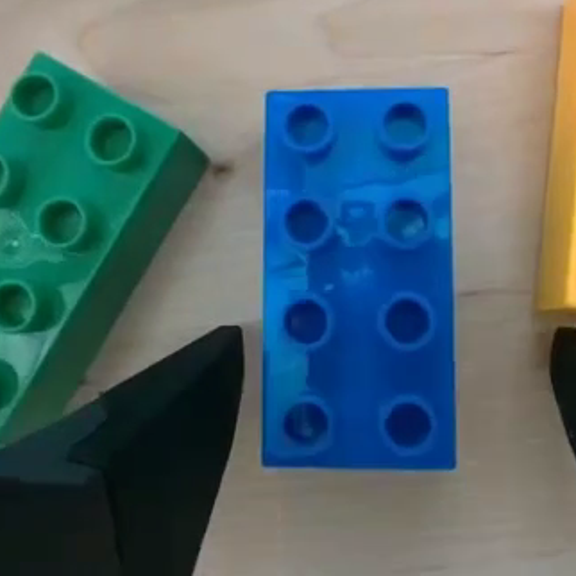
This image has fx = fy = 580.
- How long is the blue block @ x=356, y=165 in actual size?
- Approx. 0.062 metres
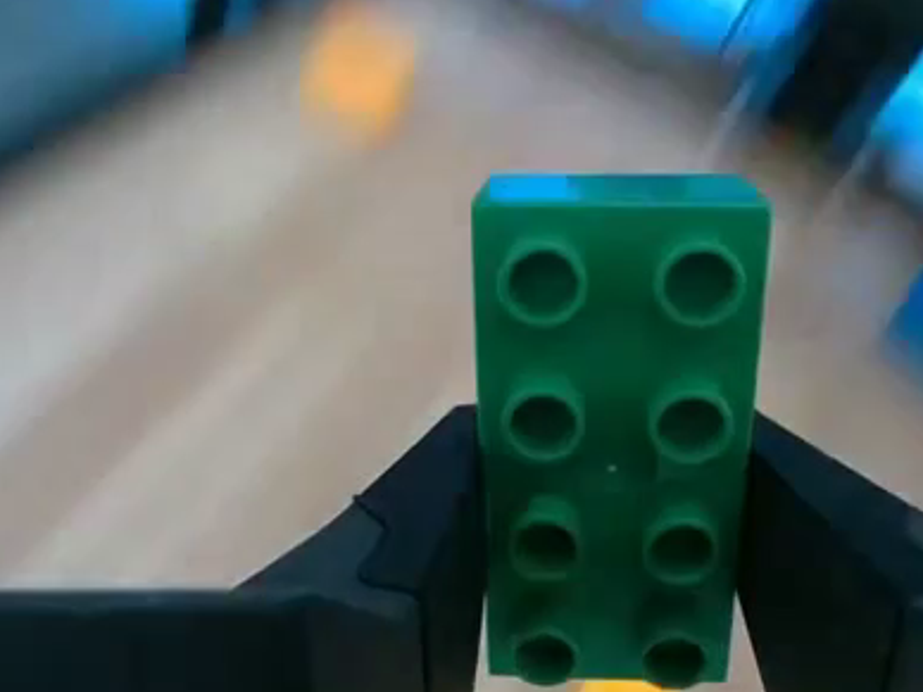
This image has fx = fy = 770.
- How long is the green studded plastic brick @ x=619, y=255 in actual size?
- Approx. 0.063 metres
